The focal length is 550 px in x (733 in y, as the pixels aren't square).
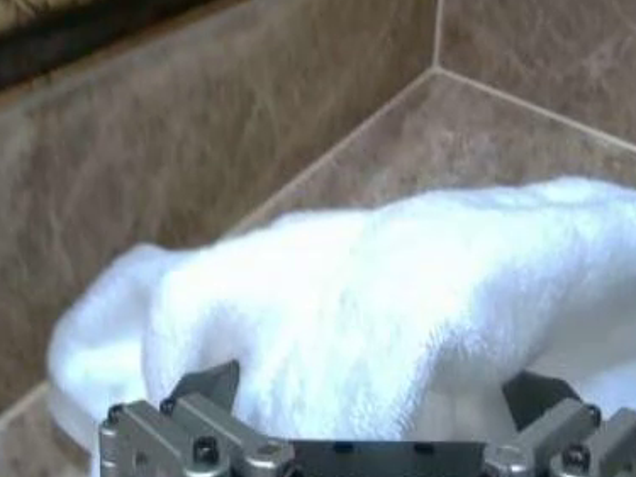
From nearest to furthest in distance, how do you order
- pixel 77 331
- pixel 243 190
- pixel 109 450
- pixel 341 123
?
pixel 109 450
pixel 77 331
pixel 243 190
pixel 341 123

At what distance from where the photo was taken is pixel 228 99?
363 millimetres

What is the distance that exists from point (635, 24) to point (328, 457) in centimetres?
44.6

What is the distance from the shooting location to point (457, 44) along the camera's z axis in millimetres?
555

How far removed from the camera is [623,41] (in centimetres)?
45.7

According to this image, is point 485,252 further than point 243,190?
No

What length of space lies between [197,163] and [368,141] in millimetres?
180

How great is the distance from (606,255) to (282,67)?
25.9 cm

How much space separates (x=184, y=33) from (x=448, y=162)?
243 millimetres

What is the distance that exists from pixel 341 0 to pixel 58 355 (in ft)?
0.911

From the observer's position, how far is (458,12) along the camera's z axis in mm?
542

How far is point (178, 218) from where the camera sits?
1.173 ft

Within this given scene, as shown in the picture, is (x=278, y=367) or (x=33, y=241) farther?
(x=33, y=241)

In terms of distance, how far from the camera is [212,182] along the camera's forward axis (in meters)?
0.373

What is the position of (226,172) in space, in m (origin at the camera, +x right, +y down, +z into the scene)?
(-0.062, -0.034, 0.379)

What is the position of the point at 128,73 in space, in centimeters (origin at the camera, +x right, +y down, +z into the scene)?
(-10.3, -6.7, 30.1)

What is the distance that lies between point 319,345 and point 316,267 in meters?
0.022

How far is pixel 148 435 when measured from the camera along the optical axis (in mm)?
142

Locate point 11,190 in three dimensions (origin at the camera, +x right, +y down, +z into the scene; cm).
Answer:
(-14.7, -1.7, 27.0)

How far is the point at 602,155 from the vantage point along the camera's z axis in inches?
18.72

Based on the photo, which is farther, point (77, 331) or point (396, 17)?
point (396, 17)

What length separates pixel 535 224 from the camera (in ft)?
0.607

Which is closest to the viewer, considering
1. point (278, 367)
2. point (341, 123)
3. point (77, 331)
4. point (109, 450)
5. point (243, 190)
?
point (109, 450)
